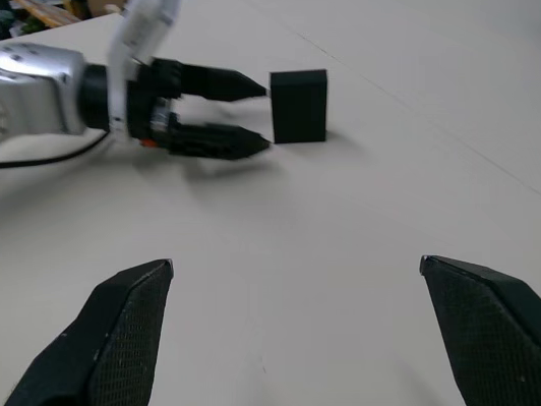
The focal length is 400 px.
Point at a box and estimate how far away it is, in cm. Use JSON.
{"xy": [298, 107], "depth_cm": 31.2}
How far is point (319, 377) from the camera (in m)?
0.195
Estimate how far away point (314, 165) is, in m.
0.312
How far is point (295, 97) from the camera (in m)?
0.305
